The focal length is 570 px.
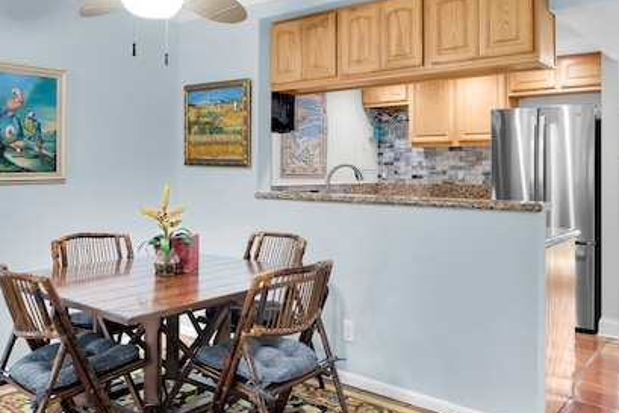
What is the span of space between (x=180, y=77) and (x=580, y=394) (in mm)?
3306

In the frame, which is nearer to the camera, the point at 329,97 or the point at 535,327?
the point at 535,327

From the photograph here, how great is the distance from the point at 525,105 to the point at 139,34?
3.22m

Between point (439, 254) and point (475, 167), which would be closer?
point (439, 254)

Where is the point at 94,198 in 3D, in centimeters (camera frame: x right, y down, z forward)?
(-141, -5, 377)

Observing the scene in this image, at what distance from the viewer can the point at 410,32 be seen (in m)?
3.05

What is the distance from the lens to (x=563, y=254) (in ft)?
9.44

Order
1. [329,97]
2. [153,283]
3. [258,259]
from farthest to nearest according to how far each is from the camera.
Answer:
[329,97] > [258,259] > [153,283]

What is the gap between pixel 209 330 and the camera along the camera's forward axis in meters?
2.61

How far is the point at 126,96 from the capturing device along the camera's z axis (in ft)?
12.8

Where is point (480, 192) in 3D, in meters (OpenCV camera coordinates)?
(1.52, -0.12, 4.99)

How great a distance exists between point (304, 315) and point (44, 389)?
3.15ft

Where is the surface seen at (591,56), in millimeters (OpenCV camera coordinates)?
(2157, -1148, 4209)

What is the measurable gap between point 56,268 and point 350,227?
4.97ft

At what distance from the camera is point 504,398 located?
104 inches

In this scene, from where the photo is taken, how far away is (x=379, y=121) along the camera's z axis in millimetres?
5681

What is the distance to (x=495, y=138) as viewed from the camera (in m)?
4.38

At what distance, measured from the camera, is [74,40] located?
3.59 m

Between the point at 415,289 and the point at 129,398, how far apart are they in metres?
1.60

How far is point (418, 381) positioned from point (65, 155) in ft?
8.22

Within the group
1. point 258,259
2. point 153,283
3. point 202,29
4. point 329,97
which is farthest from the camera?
point 329,97

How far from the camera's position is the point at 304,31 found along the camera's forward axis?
3538 millimetres

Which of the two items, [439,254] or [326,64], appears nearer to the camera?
[439,254]
